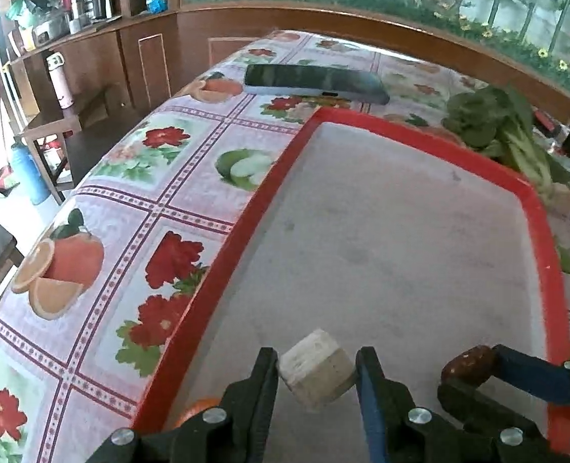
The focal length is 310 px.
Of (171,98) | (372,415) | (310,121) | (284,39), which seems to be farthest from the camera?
(284,39)

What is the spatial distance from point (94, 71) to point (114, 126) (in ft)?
1.33

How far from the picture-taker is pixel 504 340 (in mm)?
148

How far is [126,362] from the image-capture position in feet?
0.45

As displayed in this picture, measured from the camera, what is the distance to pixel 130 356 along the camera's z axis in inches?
5.52

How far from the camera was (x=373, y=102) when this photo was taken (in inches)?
12.91

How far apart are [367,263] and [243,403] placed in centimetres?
12.2

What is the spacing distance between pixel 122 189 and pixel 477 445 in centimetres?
25.0

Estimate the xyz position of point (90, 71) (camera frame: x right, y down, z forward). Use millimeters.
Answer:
(-857, -730, 1040)

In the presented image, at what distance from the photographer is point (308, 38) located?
0.47m

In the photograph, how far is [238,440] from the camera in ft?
0.22

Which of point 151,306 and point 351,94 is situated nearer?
point 151,306

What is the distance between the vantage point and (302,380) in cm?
9.8

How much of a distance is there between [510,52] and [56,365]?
1459 millimetres

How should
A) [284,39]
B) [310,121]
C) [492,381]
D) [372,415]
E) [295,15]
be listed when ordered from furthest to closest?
[295,15], [284,39], [310,121], [492,381], [372,415]

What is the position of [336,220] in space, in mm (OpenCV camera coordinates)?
(34, -8, 202)

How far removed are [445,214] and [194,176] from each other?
0.19 metres

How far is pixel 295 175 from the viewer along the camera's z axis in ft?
0.74

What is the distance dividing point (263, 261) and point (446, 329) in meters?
0.11

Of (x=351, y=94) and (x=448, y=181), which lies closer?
(x=448, y=181)

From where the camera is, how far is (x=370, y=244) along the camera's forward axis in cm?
19.1

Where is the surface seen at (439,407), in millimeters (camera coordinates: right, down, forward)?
(77, 88, 125)

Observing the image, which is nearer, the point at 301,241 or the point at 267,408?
the point at 267,408
